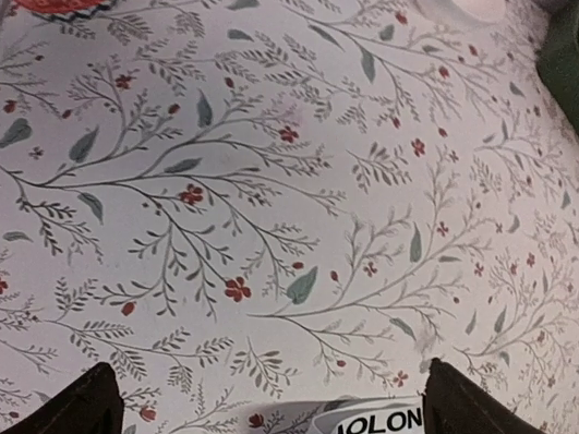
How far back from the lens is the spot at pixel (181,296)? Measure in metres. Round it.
It's 0.25 m away.
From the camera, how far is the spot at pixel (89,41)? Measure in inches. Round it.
The camera is 10 in from the spot at pixel (89,41).
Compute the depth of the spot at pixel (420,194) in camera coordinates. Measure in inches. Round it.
Close to 13 in.
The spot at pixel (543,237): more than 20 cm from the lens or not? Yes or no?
Yes.
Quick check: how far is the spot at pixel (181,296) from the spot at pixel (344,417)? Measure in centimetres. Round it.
About 16 cm apart.
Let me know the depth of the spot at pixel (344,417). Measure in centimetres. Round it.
Around 27 cm.
